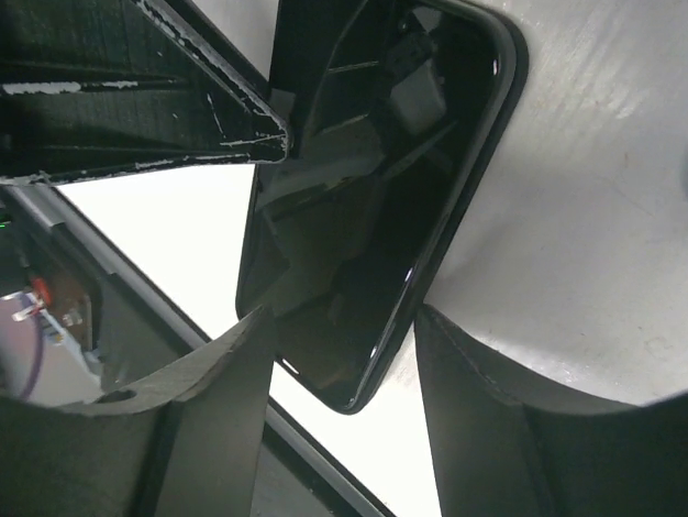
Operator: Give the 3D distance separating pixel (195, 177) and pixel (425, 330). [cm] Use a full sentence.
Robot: In the real scene, pixel (195, 177) and pixel (425, 330) are separated by 13.2 cm, point to point.
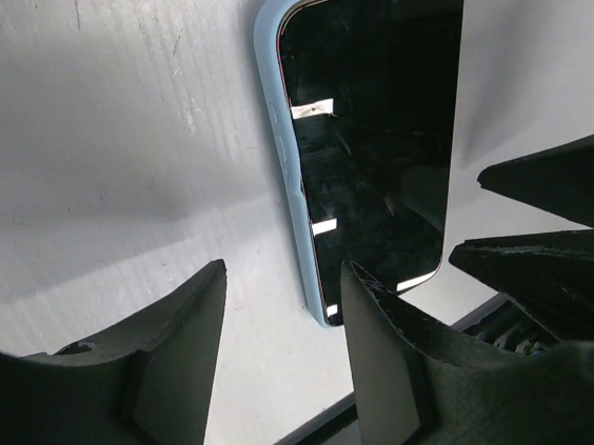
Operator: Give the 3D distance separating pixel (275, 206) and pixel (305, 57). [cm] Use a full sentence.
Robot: In the real scene, pixel (275, 206) and pixel (305, 57) are separated by 6.5 cm, point to point.
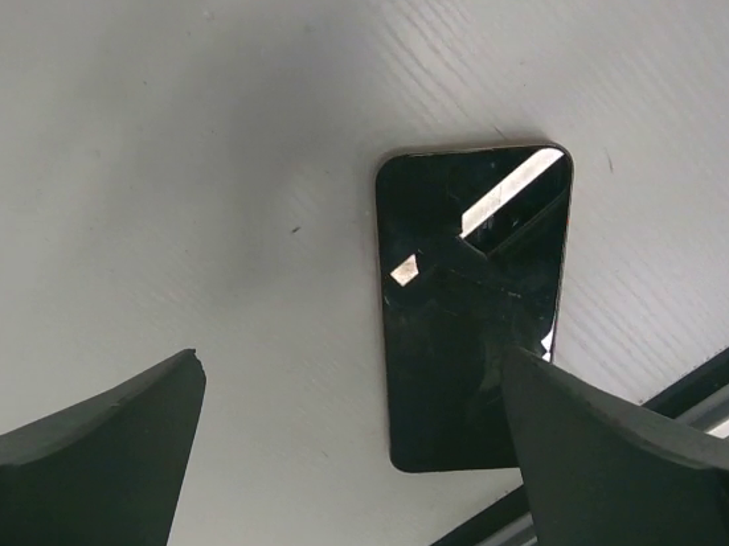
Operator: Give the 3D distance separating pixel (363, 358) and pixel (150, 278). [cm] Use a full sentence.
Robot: In the real scene, pixel (363, 358) and pixel (150, 278) are separated by 10.1 cm, point to point.
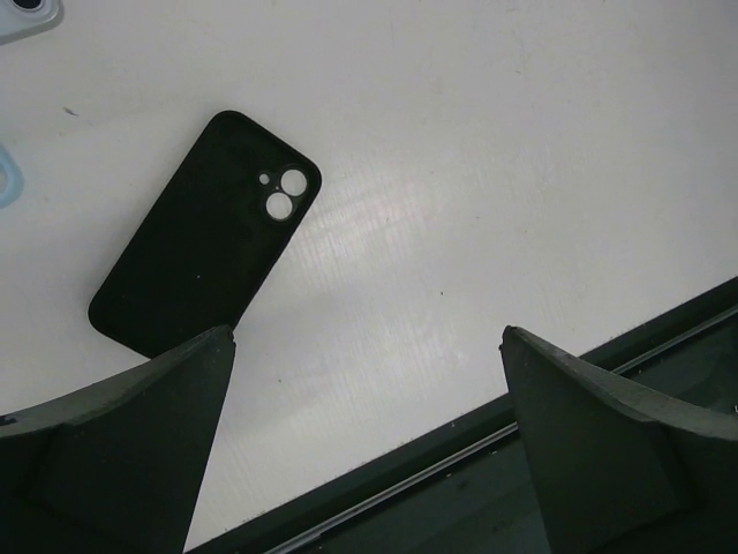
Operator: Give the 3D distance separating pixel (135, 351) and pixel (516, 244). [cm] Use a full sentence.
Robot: In the real scene, pixel (135, 351) and pixel (516, 244) are separated by 26.7 cm, point to point.
